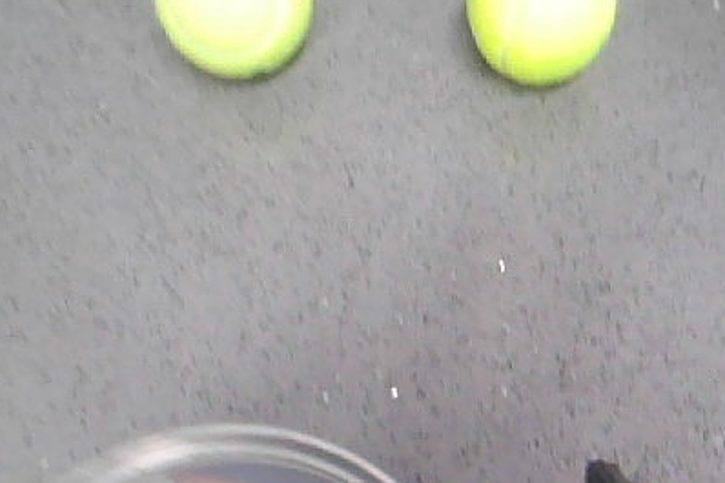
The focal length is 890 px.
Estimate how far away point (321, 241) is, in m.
0.392
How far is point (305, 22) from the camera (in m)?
0.404
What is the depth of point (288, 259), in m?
0.388
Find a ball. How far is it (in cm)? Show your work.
Location: (232, 4)
Opposite edges: (157, 11), (312, 11)
Span in the image = 312 − 157 = 155 px
Real span ≈ 6.6 cm
Distance = focal length × real span ÷ span in the image = 890 × 6.6 ÷ 155 = 37.9 cm
